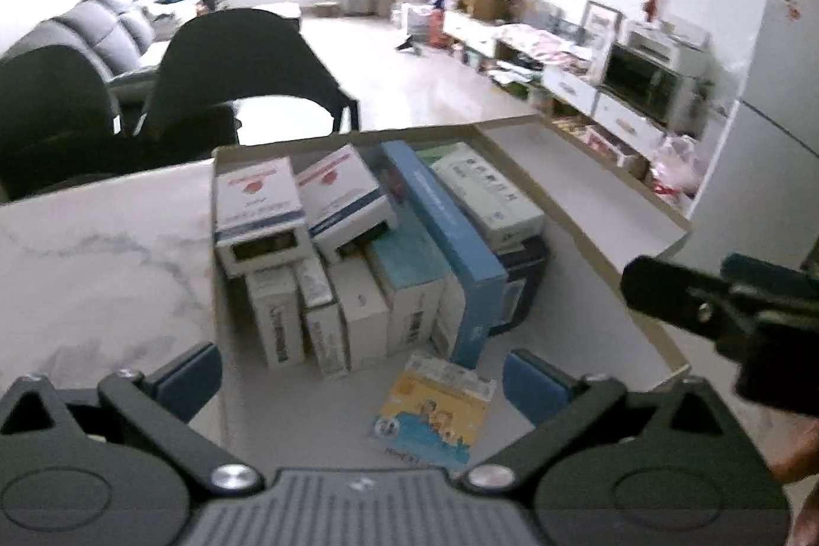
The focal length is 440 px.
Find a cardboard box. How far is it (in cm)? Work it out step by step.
Location: (259, 212)
Endpoints: (215, 228), (302, 206)
Apparent span = sqrt((302 - 215)**2 + (228 - 206)**2) = 90 px
Real span ~ 5.4 cm
Distance from the camera = focal length * real span / apparent span = 440 * 5.4 / 90 = 26.4 cm
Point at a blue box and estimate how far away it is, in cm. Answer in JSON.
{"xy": [469, 311], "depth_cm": 25.1}
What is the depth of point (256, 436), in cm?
25.3
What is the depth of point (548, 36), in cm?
223.5
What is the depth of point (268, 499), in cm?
5.5
